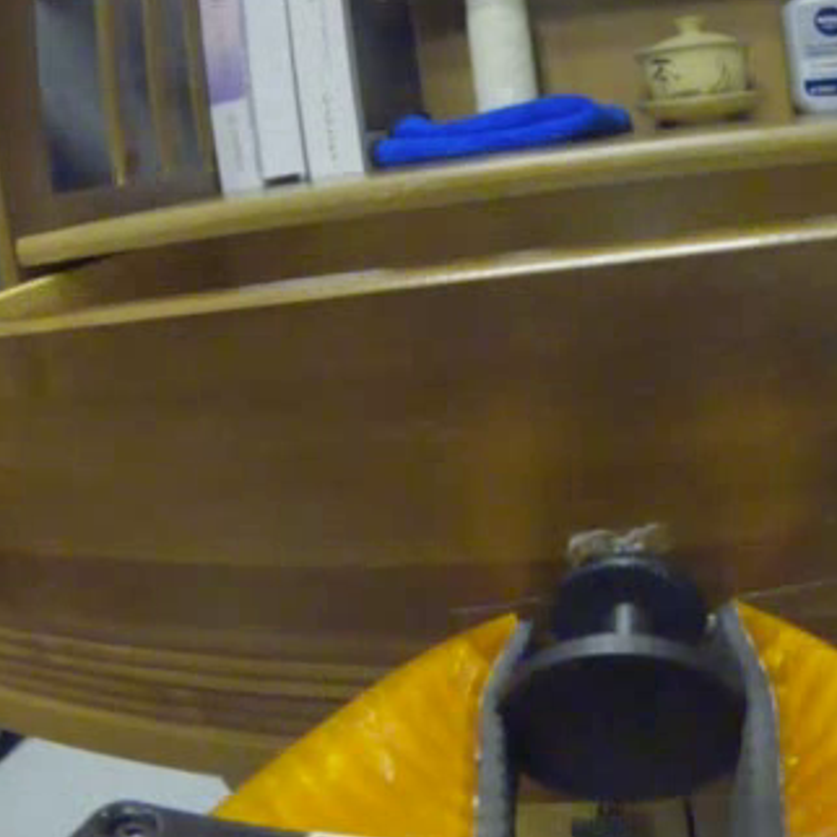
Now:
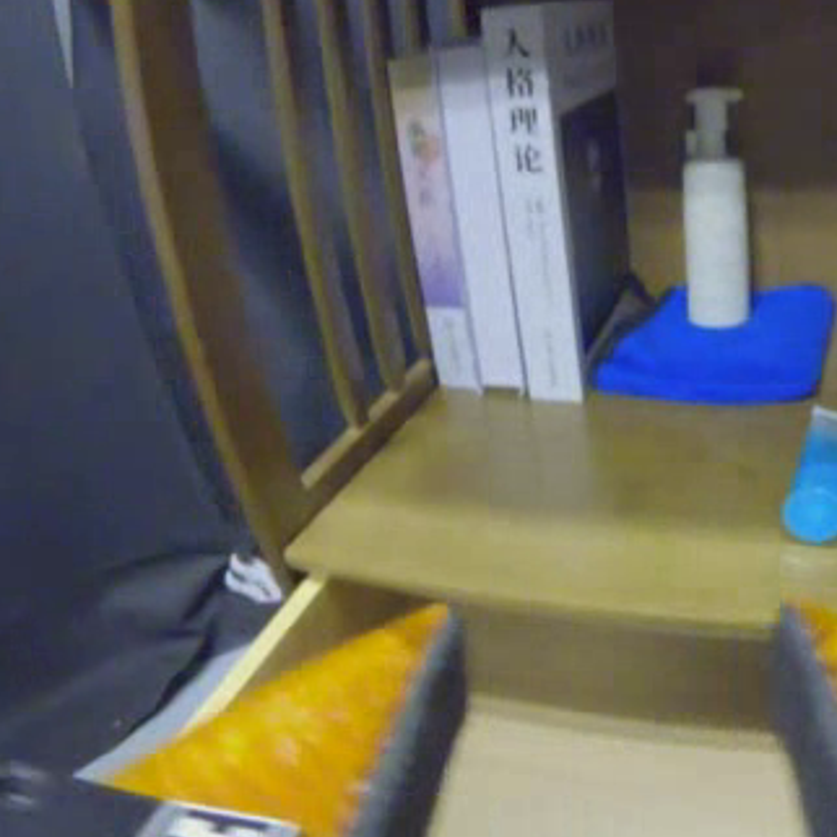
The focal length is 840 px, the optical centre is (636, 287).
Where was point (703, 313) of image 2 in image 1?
[489, 104]
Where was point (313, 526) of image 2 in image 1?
[68, 230]
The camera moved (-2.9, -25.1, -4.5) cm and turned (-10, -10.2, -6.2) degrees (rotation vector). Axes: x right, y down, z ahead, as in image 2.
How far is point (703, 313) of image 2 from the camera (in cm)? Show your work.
Match in image 1: (489, 104)
Lens distortion: too large to triangulate
Depth: about 57.7 cm
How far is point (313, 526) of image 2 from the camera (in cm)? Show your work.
Match in image 1: (68, 230)
Lens distortion: too large to triangulate
Depth: about 39.1 cm
